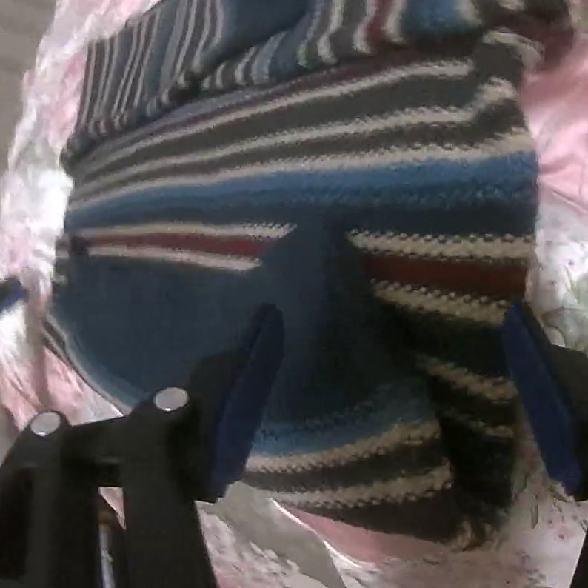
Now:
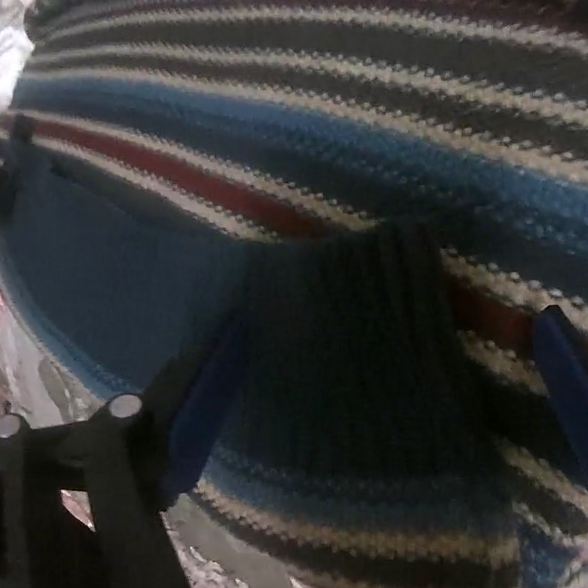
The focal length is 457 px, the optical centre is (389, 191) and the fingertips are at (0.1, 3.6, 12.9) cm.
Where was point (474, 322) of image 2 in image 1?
[384, 274]
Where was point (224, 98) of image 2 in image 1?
[221, 182]
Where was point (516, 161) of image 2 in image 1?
[389, 161]
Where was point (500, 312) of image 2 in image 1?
[398, 262]
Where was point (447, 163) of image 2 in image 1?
[353, 178]
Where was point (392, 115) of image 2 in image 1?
[320, 159]
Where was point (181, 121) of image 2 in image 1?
[196, 207]
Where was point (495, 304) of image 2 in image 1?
[394, 258]
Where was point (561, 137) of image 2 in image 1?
[412, 135]
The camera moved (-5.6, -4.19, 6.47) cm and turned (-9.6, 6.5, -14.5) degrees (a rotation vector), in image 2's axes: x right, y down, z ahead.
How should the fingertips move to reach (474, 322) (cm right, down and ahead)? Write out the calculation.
In image 1: (384, 274)
Lens distortion: small
Without the rotation = (384, 274) rotated by (9.6, -6.5, 14.5) degrees = (322, 187)
Parallax in x = 322 - 474 = -152 px
Pixels from centre = 322 - 389 = -67 px
Depth = (focal length × move right - pixels from centre × move ahead) / parallax = (457 × (-5.6) - (-67) × 6.47) / (-152) = (-2559.2 - (-433.49)) / (-152) = -2125.71 / (-152) = 14.0 cm
Right of the camera ≈ 2.7 cm
Down from the camera ≈ 4.2 cm
From the fingertips = (right, down, depth) - fingertips = (2.7, 4.2, 14.0) - (0.1, 3.6, 12.9) = (2.6, 0.6, 1.1) cm
Is that point where the fingertips would close? maybe
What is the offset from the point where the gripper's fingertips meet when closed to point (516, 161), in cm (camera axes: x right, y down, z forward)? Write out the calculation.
In image 1: (389, 161)
Lens distortion: small
Without the rotation = (389, 161) rotated by (9.6, -6.5, 14.5) degrees = (354, 77)
Parallax in x = 354 - 516 = -162 px
Pixels from centre = 354 - 389 = -35 px
Depth = (focal length × move right - pixels from centre × move ahead) / parallax = (457 × (-5.6) - (-35) × 6.47) / (-162) = (-2559.2 - (-226.45)) / (-162) = -2332.75 / (-162) = 14.4 cm
Right of the camera = (x - centre x) × depth / focal length = (516 - 389) × 14.4 / 457 = 4.0 cm
Down from the camera = (y - centre y) × depth / focal length = (161 - 191) × 14.4 / 457 = -0.9 cm
From the fingertips = (right, down, depth) - fingertips = (4.0, -0.9, 14.4) - (0.1, 3.6, 12.9) = (3.9, -4.5, 1.5) cm
Is that point where the fingertips would close? no
